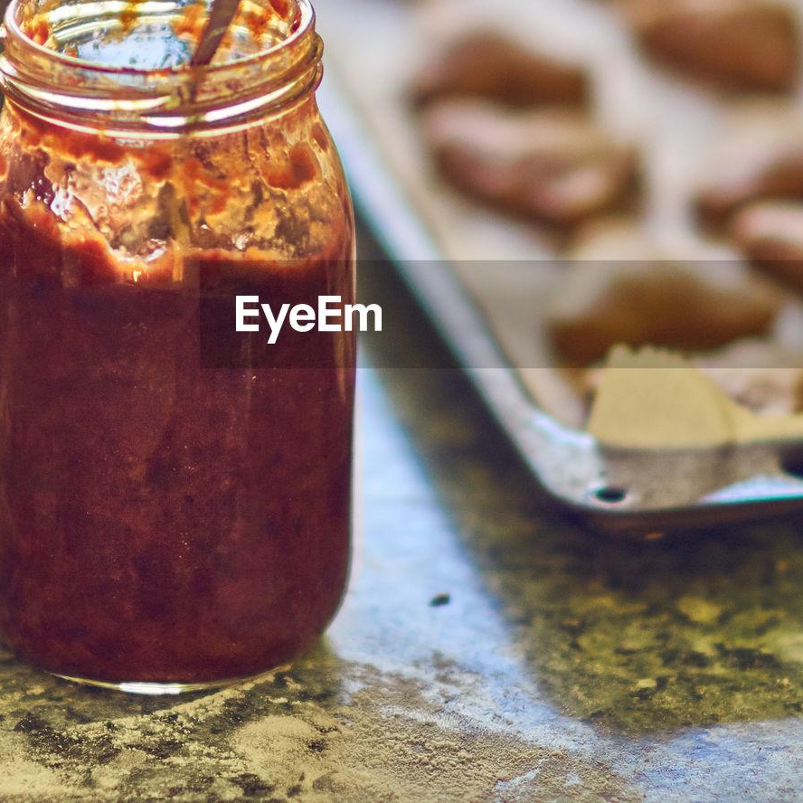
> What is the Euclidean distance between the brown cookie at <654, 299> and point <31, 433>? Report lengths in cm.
Just about 27.1cm.
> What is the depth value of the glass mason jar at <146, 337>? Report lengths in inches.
The depth is 21.4in.
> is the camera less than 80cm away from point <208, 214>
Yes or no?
Yes.
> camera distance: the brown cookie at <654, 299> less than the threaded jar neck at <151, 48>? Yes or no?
No.
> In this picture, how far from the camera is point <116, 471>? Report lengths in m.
0.555m from the camera.
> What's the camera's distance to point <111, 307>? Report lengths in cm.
The camera is 54.1cm from point <111, 307>.
